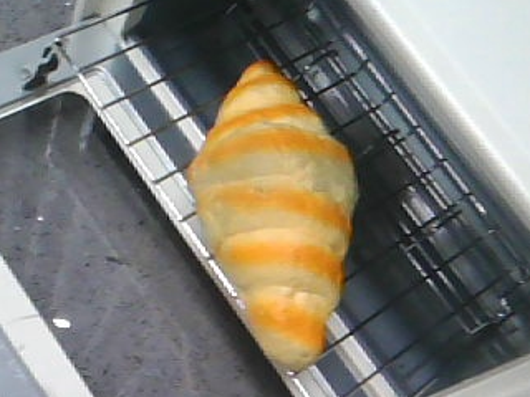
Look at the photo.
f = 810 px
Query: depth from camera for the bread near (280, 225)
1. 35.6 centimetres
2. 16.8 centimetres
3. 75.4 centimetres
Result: 1.
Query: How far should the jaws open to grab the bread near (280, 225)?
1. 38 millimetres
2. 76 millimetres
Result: 2.
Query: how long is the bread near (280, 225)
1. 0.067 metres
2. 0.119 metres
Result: 2.
